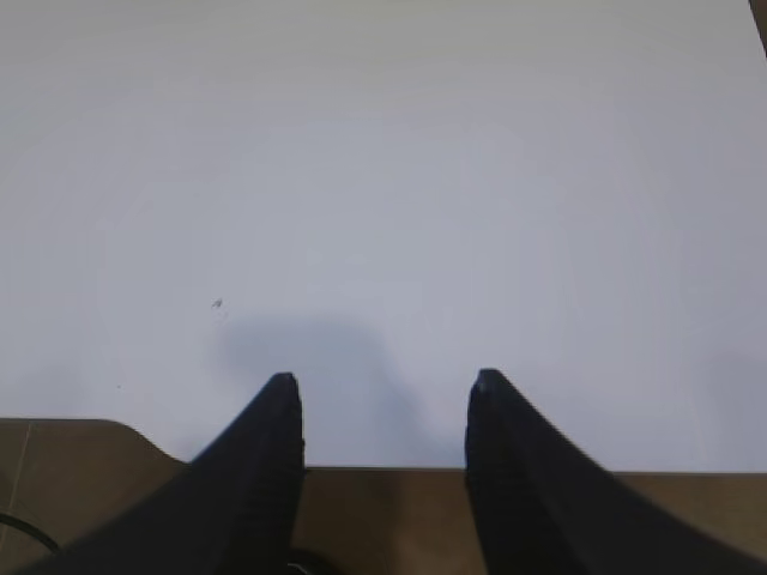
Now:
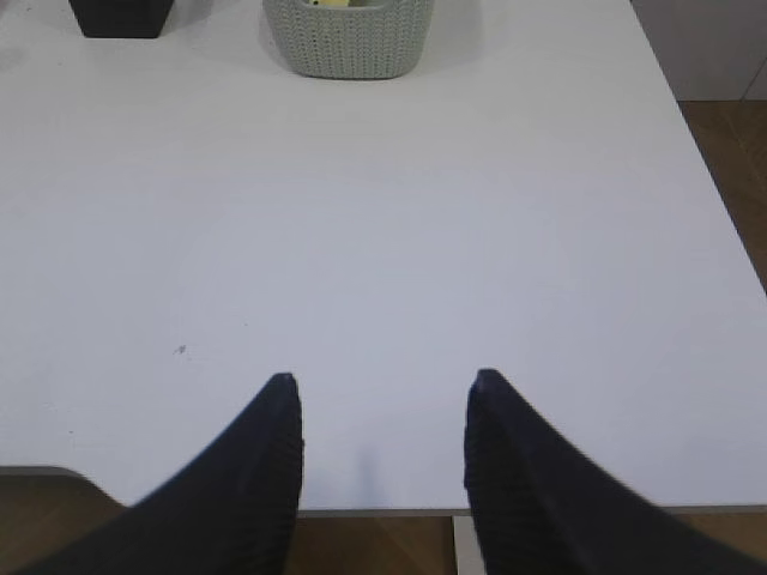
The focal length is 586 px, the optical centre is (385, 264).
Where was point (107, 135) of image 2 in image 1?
[125, 65]
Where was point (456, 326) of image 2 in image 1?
[494, 285]
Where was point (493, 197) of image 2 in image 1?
[539, 136]
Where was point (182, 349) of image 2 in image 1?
[219, 303]
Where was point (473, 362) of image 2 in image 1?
[511, 324]
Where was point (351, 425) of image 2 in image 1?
[387, 388]
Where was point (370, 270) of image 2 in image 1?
[406, 222]
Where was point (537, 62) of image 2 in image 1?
out of view
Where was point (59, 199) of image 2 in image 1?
[82, 140]
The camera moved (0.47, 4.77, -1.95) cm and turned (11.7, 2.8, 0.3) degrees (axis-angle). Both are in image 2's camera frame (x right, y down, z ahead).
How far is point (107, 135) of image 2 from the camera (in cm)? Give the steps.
Match in image 1: (125, 65)
Lens distortion: small
Corrected for the turn = (125, 65) rotated by (-11.7, -2.8, -0.3) degrees = (102, 190)
Disparity in y = 190 − 135 = 55 px
Pixels from centre = 190 − 264 = -74 px
Depth = (focal length × move down − pixels from centre × move ahead) / disparity = (586 × 4.77 − (-74) × (-1.95)) / 55 = (2795.22 − 144.3) / 55 = 2650.92 / 55 = 48.2 cm
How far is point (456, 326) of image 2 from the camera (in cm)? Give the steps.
Match in image 1: (494, 285)
Lens distortion: small
Corrected for the turn = (494, 285) rotated by (-11.7, -2.8, -0.3) degrees = (468, 406)
Disparity in y = 406 − 326 = 80 px
Pixels from centre = 406 − 264 = 142 px
Depth = (focal length × move down − pixels from centre × move ahead) / disparity = (586 × 4.77 − 142 × (-1.95)) / 80 = (2795.22 − (-276.9)) / 80 = 3072.12 / 80 = 38.4 cm
